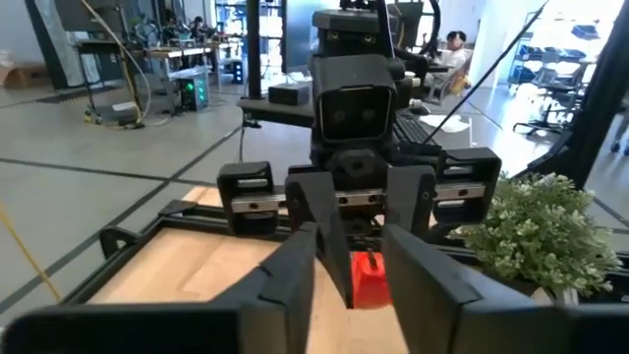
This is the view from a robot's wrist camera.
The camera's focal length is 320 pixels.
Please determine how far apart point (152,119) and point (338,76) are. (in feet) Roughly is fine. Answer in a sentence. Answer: The Euclidean distance from point (152,119) to point (338,76) measures 16 feet.
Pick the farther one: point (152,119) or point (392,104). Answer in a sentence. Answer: Between point (392,104) and point (152,119), the one that lies farther from the camera is point (152,119).
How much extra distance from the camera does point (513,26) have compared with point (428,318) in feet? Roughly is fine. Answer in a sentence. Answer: Measured from the camera, point (513,26) sits behind point (428,318) by 14 feet.
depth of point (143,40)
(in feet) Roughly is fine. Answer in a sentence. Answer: The estimated depth of point (143,40) from the camera is 15 feet.
